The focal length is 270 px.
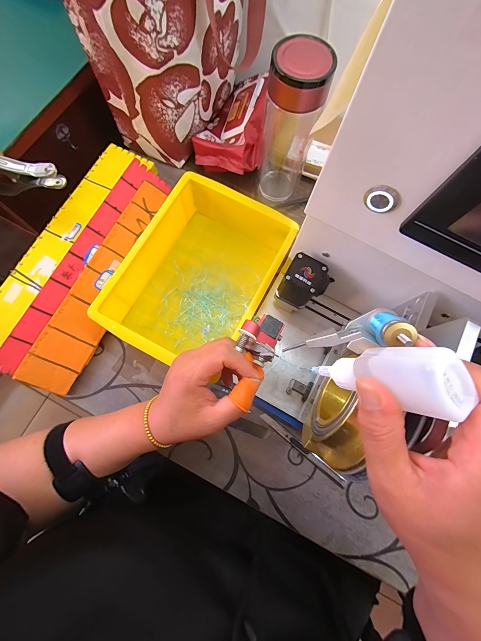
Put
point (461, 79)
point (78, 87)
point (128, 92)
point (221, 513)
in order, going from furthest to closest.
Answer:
point (78, 87), point (128, 92), point (221, 513), point (461, 79)

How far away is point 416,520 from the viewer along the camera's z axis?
0.457 ft

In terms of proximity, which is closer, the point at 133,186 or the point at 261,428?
the point at 261,428

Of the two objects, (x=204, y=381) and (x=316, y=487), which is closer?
(x=204, y=381)

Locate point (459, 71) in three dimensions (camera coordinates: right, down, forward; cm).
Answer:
(9.1, -10.4, 11.2)

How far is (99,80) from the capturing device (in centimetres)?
37.8

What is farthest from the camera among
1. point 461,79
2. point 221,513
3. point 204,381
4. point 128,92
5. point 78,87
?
point 78,87

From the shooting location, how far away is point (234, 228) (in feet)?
1.41

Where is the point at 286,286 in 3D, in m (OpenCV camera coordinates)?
(0.059, -0.044, 0.349)

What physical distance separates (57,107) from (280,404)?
1.859 feet

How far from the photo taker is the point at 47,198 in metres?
0.49

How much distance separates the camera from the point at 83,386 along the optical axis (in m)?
0.38

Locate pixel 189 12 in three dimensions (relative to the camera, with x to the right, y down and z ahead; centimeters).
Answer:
(-5.8, -34.8, 30.3)

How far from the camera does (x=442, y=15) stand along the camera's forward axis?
0.10 metres

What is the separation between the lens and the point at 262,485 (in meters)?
0.35

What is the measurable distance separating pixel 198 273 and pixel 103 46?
29.3 cm

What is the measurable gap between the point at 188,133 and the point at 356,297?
0.36 meters

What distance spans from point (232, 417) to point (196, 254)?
10.87 inches

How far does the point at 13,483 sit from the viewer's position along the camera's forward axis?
27.1cm

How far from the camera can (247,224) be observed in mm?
415

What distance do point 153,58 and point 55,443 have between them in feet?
1.51

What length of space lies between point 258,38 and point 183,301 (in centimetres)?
37.7

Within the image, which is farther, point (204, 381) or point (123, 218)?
point (123, 218)
